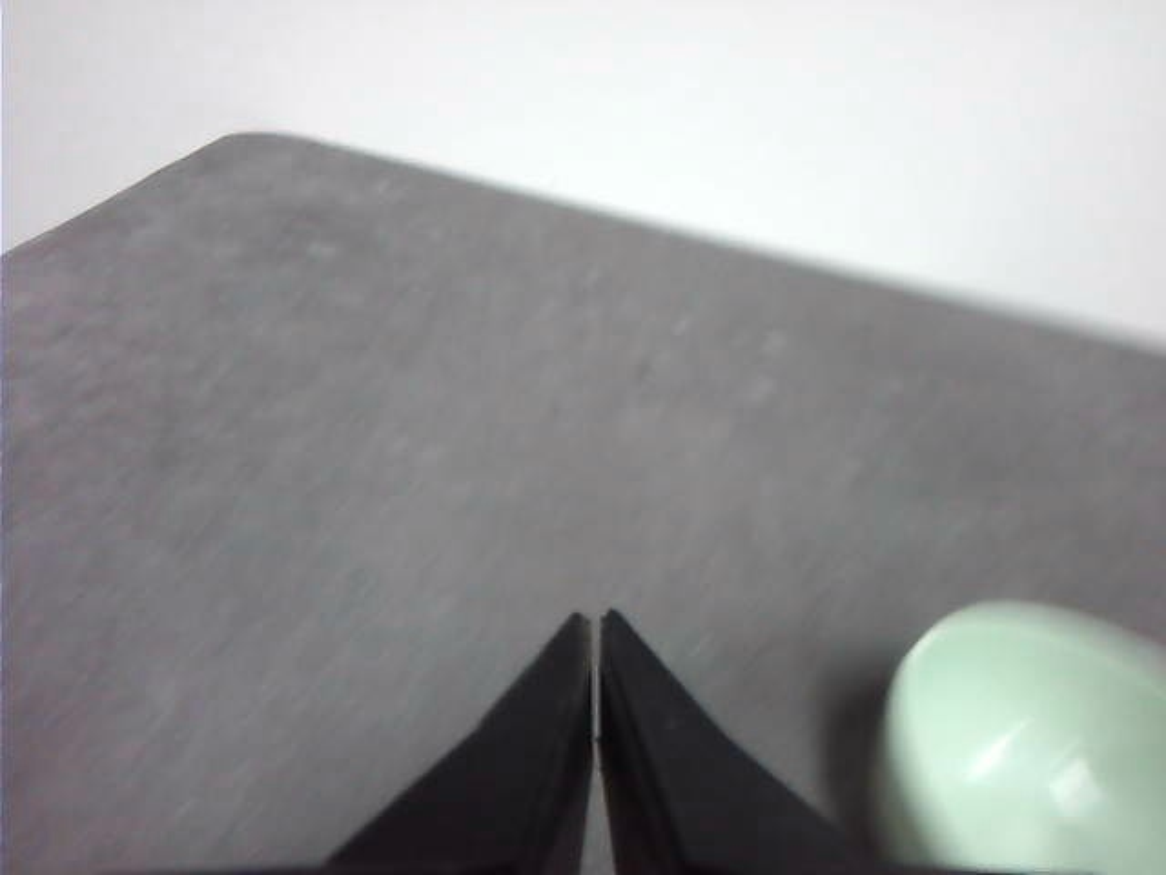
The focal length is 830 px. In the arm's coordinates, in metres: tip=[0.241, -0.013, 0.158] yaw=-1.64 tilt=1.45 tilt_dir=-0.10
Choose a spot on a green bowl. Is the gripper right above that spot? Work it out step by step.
Green bowl: pixel (1022, 746)
Where the gripper would land: below the picture
Gap right in the picture ≈ 0.178 m
Gap up in the picture ≈ 0.110 m
Picture right, in the arm's axes = (cos(yaw), sin(yaw)) = (cos(-1.64), sin(-1.64)) = (-0.069, -0.998)
Picture up, in the arm's axes = (-sin(yaw), cos(yaw)) = (0.998, -0.069)
Move = gap right × picture right + gap up × picture up = 0.178 × (-0.069, -0.998) + 0.110 × (0.998, -0.069) = (0.097, -0.185) m
Target = tip + move = (0.241, -0.013) + (0.097, -0.185) = (0.338, -0.198) m
Length of the move = √(0.097² + (-0.185)²) = 0.209 m
Lined up (within 0.02 m)? 0.209 ≥ 0.02, so no
